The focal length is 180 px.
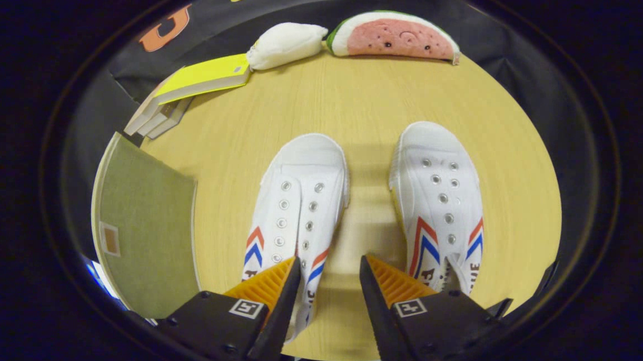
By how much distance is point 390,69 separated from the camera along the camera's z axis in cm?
23.0

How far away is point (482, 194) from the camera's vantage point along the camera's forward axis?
0.122m

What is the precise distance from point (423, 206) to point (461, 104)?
0.193 metres

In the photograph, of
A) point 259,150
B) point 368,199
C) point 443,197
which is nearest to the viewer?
point 443,197

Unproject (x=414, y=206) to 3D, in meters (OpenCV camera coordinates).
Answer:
(0.070, 0.023, 0.122)

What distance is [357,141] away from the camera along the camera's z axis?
186mm

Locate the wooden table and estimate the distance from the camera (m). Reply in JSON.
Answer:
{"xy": [360, 105], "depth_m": 0.208}

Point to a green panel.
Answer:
(148, 227)

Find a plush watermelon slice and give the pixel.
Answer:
(396, 36)

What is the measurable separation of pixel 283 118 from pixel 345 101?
90 mm

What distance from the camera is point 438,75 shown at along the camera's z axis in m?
0.199

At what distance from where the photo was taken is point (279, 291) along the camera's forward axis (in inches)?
3.46

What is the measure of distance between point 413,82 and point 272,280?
320 mm

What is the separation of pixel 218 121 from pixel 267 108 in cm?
12.3

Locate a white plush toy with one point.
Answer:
(285,44)

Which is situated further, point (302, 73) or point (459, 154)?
point (302, 73)

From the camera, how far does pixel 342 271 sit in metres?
0.139

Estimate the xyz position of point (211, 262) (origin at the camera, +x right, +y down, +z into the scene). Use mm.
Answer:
(-148, 122, 179)

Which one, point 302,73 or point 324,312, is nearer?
point 324,312

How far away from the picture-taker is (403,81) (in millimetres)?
209

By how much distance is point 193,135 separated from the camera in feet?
1.015
